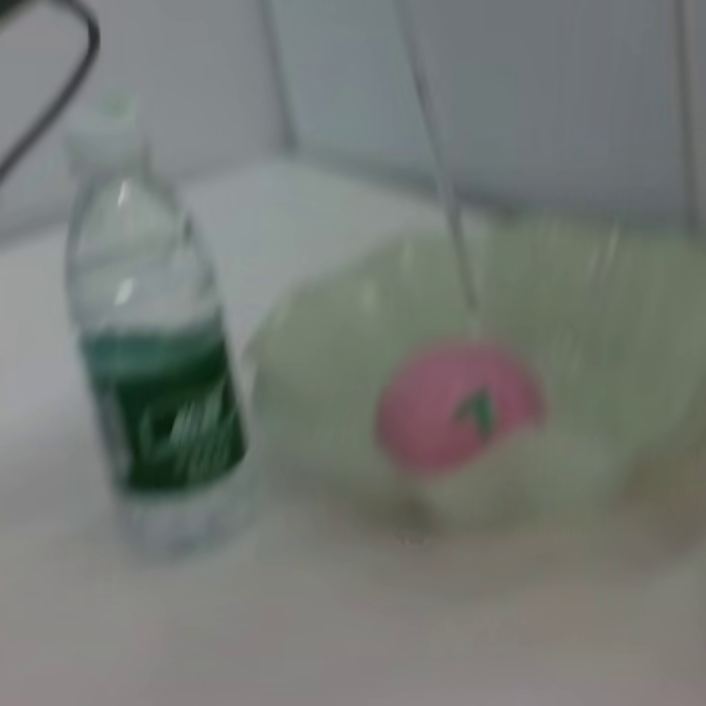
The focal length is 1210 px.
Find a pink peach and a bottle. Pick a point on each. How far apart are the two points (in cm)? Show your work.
Pink peach: at (460, 414), depth ≈ 46.6 cm
Bottle: at (149, 386), depth ≈ 46.6 cm
Difference across the image ≈ 12.0 cm
Depth difference = 46.6 - 46.6 = 0.0 cm
Total distance = √(difference across the image² + depth difference²) = √(12.0² + 0.0²) = 12.0 cm
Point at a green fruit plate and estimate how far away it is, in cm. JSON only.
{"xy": [620, 327], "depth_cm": 56.4}
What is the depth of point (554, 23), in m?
0.699
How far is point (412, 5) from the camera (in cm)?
80.7
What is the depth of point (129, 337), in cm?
46.4
